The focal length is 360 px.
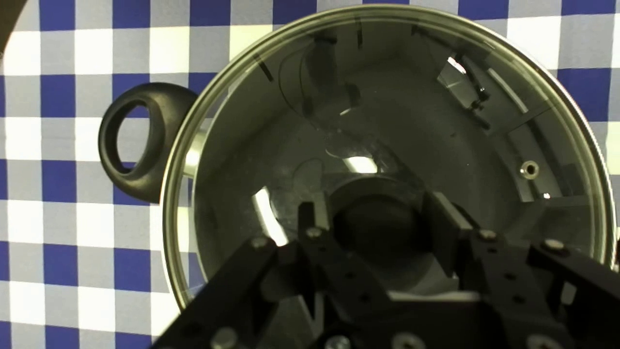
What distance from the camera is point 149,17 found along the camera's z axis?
0.350m

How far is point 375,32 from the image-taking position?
208mm

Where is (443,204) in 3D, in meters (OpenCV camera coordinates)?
(0.056, 0.013, 0.151)

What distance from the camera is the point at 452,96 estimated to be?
0.206 m

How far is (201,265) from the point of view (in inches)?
8.66

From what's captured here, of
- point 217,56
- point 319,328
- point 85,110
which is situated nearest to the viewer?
point 319,328

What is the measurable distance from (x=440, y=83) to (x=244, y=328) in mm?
173

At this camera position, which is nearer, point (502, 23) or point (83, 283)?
point (502, 23)

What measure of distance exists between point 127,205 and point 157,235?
4.5 centimetres

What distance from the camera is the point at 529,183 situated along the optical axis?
0.201 metres

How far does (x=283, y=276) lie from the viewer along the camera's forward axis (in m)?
0.115

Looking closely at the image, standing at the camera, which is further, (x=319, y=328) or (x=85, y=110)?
(x=85, y=110)

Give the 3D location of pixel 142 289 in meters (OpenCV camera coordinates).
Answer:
(-0.174, 0.118, 0.369)

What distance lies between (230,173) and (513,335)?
178mm

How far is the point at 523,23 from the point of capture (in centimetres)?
30.3

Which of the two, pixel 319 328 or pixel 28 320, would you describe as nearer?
pixel 319 328

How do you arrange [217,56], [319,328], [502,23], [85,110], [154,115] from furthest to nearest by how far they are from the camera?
1. [85,110]
2. [217,56]
3. [502,23]
4. [154,115]
5. [319,328]

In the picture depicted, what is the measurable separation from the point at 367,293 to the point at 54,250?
1.363ft

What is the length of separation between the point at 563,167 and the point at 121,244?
1.267 ft

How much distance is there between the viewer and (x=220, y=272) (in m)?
0.104

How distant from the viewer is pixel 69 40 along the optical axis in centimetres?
36.6

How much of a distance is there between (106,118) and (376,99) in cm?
17.8

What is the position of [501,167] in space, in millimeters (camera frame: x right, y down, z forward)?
(110, -4, 204)
